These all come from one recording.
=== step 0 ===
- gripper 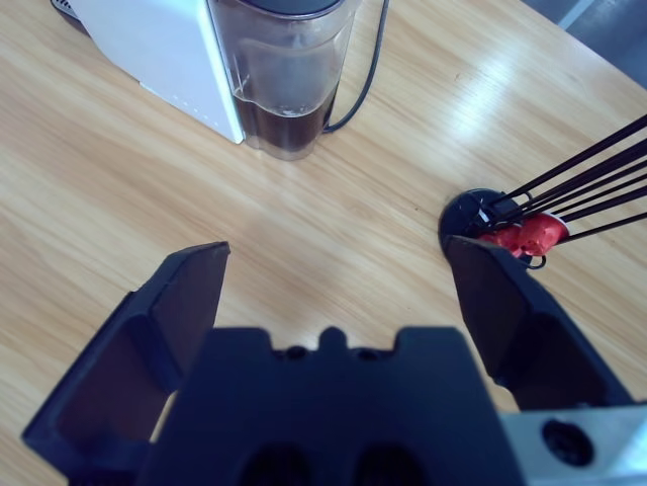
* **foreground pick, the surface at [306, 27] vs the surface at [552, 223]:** The surface at [306, 27]
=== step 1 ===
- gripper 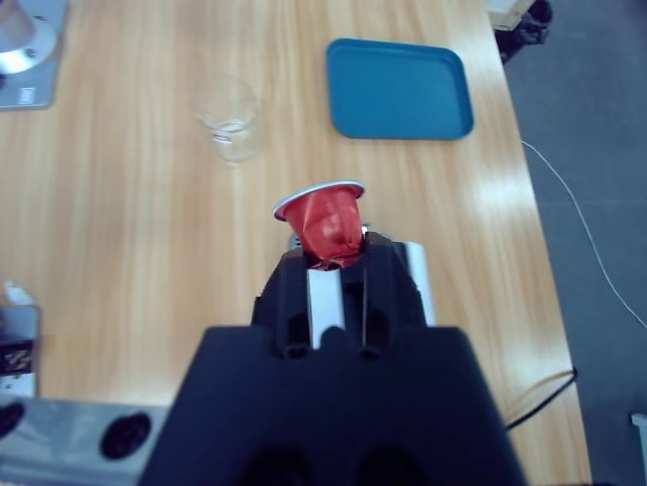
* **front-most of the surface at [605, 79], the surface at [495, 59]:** The surface at [495, 59]
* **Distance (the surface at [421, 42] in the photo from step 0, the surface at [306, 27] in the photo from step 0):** 28.5 cm
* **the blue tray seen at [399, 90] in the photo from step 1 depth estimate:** 48.4 cm
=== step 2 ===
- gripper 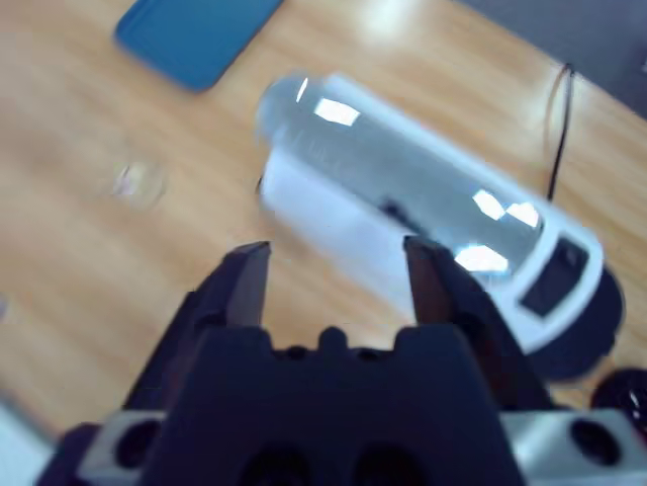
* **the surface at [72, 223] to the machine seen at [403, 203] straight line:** 43.8 cm
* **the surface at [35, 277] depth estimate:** 38.0 cm
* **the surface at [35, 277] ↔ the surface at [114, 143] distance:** 20.3 cm
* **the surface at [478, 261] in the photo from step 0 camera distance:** 10.1 cm
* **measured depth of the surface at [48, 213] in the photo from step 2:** 38.9 cm
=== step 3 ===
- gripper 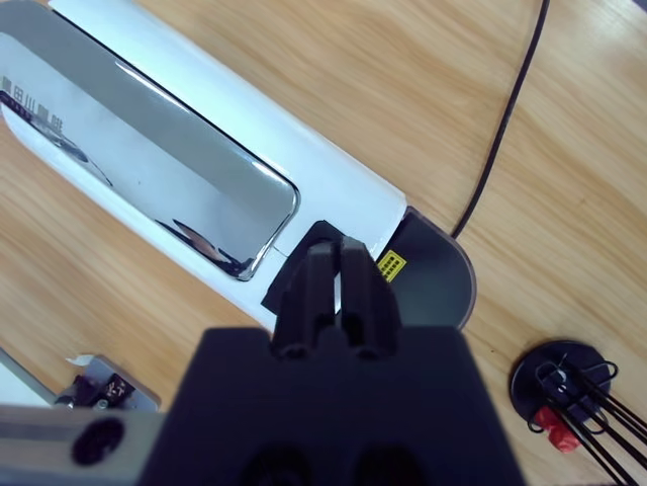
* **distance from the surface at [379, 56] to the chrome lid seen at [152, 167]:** 28.2 cm
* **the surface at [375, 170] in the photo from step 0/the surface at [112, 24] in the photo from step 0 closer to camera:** The surface at [112, 24] in the photo from step 0
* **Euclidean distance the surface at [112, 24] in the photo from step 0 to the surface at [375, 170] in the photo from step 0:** 26.5 cm
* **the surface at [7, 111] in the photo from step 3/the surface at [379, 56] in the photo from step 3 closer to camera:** The surface at [7, 111] in the photo from step 3
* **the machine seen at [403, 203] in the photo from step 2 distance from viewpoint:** 17.1 cm
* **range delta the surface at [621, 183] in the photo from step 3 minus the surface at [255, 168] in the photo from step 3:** 17.6 cm
